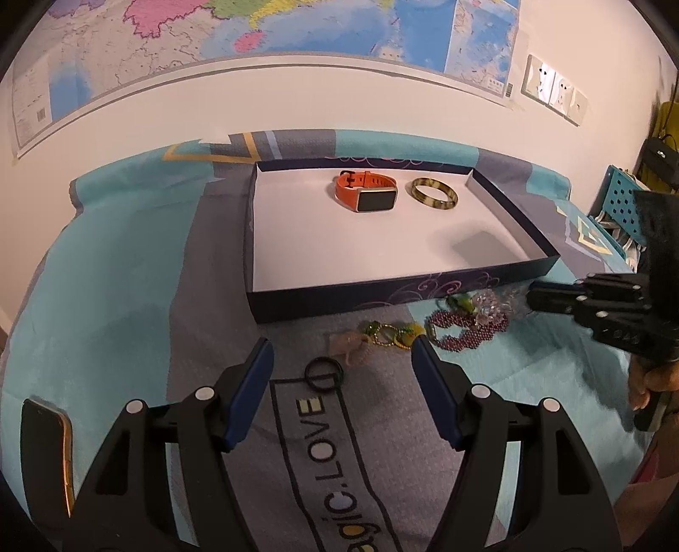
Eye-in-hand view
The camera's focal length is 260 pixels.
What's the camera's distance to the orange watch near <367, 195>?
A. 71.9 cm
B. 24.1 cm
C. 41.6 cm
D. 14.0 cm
B
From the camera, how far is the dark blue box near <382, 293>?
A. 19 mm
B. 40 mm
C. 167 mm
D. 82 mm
C
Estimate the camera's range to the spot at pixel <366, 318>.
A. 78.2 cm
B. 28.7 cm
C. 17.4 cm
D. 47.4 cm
C
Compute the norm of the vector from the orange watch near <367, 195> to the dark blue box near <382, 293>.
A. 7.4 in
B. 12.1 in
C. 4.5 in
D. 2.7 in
C
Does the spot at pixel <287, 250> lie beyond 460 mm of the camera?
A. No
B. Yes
A
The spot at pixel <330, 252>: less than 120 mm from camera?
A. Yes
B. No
B
